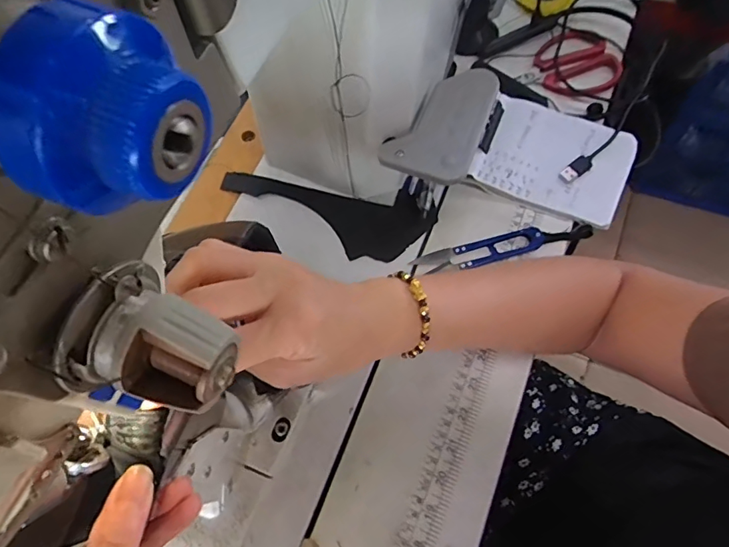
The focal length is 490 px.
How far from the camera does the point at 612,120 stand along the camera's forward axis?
0.475 meters

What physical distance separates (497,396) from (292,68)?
294 mm

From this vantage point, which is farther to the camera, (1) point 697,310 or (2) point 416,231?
(2) point 416,231

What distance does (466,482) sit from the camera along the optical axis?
36.6 centimetres

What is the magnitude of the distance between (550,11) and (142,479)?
1.885 feet

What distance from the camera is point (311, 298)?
0.732 feet

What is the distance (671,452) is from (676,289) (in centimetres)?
22.3

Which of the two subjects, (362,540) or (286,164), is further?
(286,164)

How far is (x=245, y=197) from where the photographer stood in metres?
0.470

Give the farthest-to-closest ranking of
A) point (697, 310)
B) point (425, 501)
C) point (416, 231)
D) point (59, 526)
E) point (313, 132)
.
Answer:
point (416, 231), point (313, 132), point (425, 501), point (697, 310), point (59, 526)

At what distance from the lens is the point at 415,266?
0.445 metres

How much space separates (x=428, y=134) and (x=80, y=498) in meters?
0.316

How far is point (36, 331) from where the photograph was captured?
0.293 ft

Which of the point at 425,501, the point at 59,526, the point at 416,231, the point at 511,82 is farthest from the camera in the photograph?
the point at 511,82

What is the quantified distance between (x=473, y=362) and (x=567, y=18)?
0.391 m

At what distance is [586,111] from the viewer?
19.05 inches

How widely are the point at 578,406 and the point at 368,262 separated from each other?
321mm

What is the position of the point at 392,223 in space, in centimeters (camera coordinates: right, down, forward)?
(2.7, -4.7, 46.0)

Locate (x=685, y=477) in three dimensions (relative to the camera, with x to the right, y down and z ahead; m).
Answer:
(0.287, 0.182, 0.434)

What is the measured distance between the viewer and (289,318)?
0.208m

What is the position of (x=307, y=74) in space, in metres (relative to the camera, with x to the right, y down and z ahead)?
(-0.041, -0.144, 0.354)

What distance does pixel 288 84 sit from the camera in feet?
1.196

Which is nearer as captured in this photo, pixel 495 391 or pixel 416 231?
pixel 495 391
